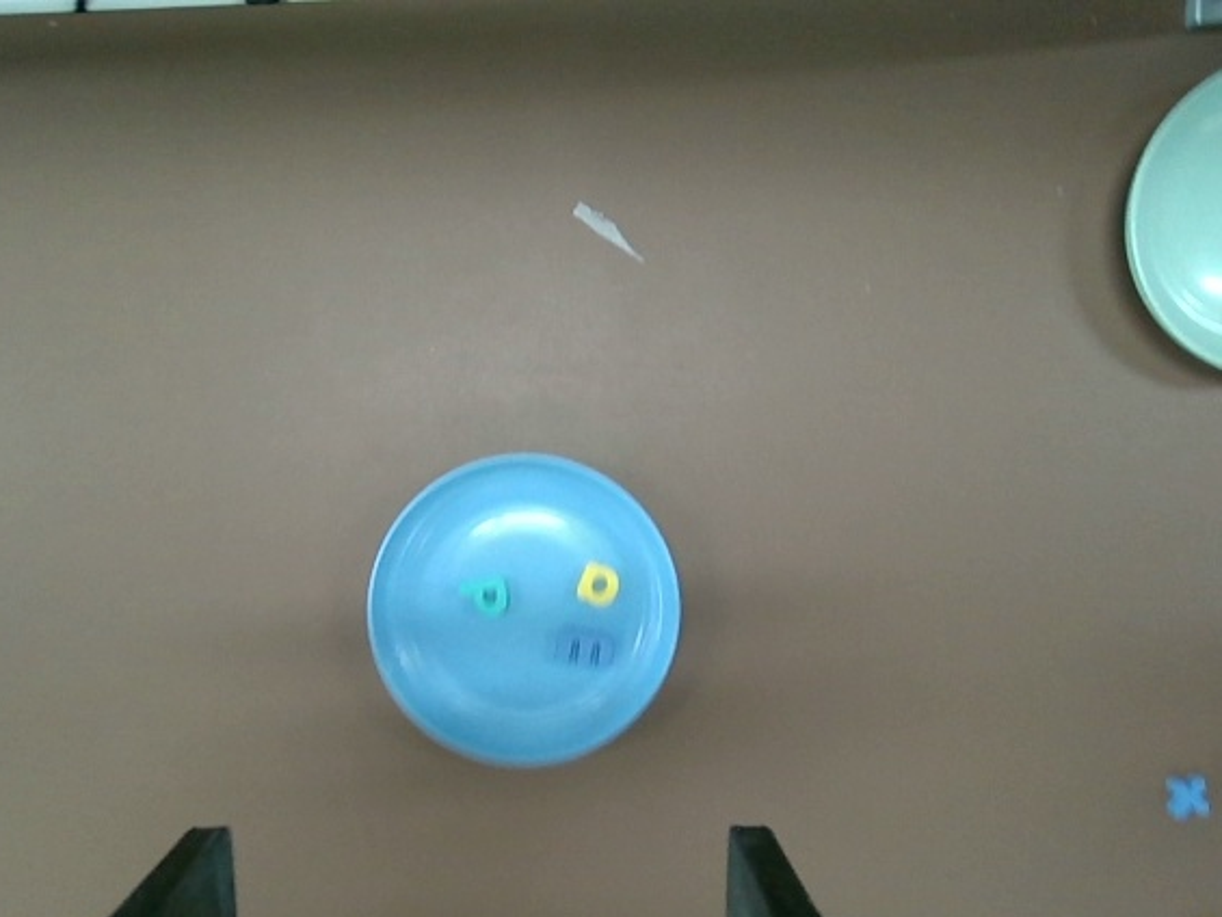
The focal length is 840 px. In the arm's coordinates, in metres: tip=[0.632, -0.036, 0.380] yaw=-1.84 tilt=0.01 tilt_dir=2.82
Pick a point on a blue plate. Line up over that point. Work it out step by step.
Blue plate: pixel (522, 595)
Where the gripper would land: (522, 565)
Offset right in the picture ≈ 0.000 m
Offset up in the picture ≈ -0.021 m
Picture right, in the arm's axes = (cos(yaw), sin(yaw)) = (cos(-1.84), sin(-1.84)) = (-0.266, -0.964)
Picture up, in the arm's axes = (-sin(yaw), cos(yaw)) = (0.964, -0.266)
Move = offset right · picture right + offset up · picture up = 0.000 · (-0.266, -0.964) + (-0.021) · (0.964, -0.266) = (-0.020, 0.006) m
Goal = tip + move = (0.632, -0.036) + (-0.020, 0.006) = (0.612, -0.030) m
Distance to move = √((-0.020)² + 0.006²) = 0.021 m
Lined up before the move (within 0.02 m)? 0.021 ≥ 0.02, so no
